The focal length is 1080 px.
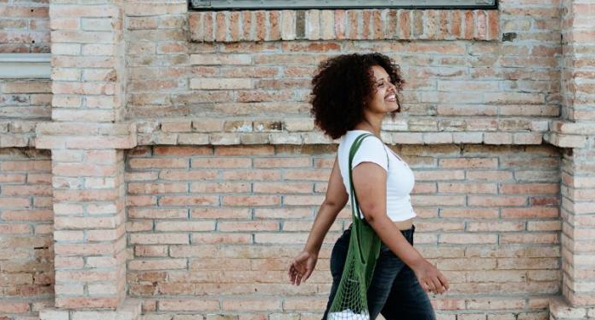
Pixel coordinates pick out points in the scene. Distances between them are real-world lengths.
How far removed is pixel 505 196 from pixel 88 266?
7.81 ft

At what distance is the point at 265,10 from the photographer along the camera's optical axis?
6324 mm

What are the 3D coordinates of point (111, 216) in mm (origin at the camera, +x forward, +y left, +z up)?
(6015, 1013, -308)

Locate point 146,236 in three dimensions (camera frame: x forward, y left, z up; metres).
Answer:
(6.31, 0.87, -0.44)

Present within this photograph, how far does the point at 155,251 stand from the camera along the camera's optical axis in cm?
631

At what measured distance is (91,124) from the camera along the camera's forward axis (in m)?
5.97

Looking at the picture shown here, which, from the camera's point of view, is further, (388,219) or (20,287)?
(20,287)

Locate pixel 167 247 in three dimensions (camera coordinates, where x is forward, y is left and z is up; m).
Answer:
(6.31, 0.74, -0.51)

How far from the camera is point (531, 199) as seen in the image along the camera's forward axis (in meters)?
6.21

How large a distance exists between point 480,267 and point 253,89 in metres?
1.67

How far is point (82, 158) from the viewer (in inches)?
236

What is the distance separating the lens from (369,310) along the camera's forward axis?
439cm

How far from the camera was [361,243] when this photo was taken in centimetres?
433

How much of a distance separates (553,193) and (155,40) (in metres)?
2.46

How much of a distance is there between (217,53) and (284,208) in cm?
97

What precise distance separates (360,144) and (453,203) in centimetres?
201

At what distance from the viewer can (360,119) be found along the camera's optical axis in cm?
445

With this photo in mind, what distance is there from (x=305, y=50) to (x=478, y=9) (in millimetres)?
1030

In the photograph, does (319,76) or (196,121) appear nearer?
(319,76)

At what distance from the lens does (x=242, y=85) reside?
6.28 m
